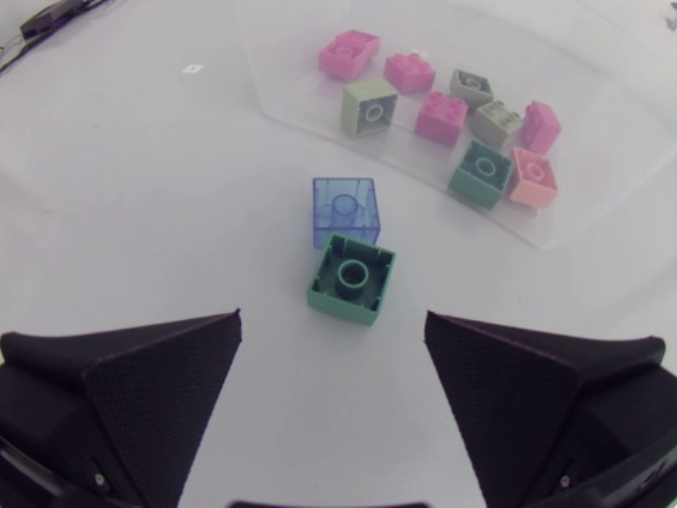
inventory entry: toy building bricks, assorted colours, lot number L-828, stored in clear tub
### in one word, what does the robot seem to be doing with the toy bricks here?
sorting

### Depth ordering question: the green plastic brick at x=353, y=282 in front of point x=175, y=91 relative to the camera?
Yes

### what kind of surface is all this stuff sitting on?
a smooth white surface

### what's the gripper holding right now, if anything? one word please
nothing

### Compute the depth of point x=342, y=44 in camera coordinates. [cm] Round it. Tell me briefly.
Somewhere near 13 cm.

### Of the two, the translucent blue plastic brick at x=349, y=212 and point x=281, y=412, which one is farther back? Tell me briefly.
Farther: the translucent blue plastic brick at x=349, y=212

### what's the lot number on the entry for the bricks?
L-828

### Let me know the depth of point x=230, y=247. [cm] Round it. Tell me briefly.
Its depth is about 16 cm.

